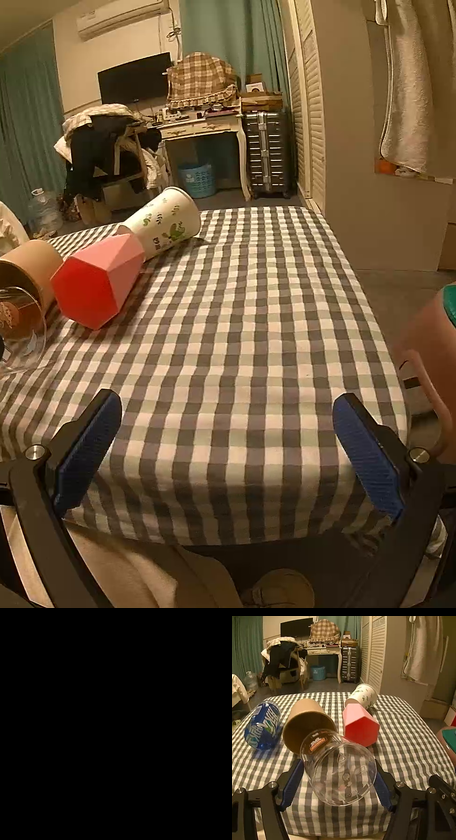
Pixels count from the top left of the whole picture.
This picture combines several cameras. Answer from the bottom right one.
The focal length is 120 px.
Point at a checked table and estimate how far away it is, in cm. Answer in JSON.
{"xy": [408, 743], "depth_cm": 22.5}
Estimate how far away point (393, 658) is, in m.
0.850
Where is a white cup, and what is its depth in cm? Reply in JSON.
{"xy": [363, 696], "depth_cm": 28.5}
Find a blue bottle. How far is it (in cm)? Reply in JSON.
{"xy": [264, 727], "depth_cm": 18.4}
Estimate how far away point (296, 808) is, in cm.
13.3
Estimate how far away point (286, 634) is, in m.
1.753
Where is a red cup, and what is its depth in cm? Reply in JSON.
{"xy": [359, 725], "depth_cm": 19.1}
